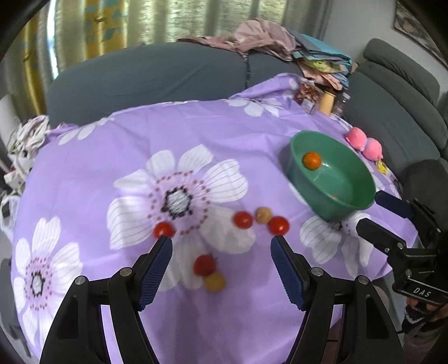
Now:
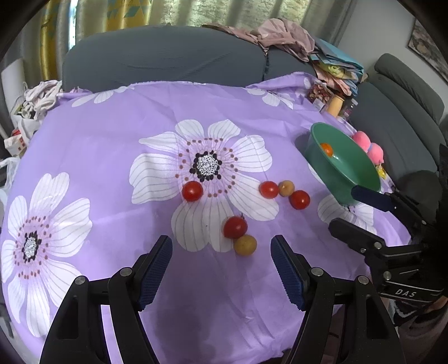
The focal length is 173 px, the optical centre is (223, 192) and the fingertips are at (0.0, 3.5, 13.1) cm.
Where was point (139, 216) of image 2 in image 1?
[117, 260]
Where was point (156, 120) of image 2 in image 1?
[132, 156]
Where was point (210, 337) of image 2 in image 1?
out of view
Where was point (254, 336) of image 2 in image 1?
out of view
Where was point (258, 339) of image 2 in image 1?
out of view
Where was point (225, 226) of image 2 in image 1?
[195, 264]
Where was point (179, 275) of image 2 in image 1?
[153, 311]
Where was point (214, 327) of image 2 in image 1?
[185, 357]
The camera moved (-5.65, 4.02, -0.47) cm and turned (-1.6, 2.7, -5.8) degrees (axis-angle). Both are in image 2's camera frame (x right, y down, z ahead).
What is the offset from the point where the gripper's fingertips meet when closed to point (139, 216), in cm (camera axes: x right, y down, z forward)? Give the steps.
Same point in image 1: (117, 260)
Lens distortion: too large to triangulate
Depth by eye ≈ 17.2 cm
Right of the camera ≈ -9.2 cm
Down from the camera ≈ 2.7 cm
From the fingertips = (right, down, depth) - fingertips = (-9.2, 2.7, 17.2) - (0.0, 3.5, 13.1) = (-9.2, -0.8, 4.1) cm
Between the fingers? no
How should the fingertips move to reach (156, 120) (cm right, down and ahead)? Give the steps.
Same point in image 1: (132, 156)
Lens distortion: too large to triangulate
Depth by eye ≈ 29.4 cm
Right of the camera ≈ -12.7 cm
Down from the camera ≈ -13.7 cm
From the fingertips = (right, down, depth) - fingertips = (-12.7, -13.7, 29.4) - (0.0, 3.5, 13.1) = (-12.7, -17.2, 16.3) cm
Between the fingers? no
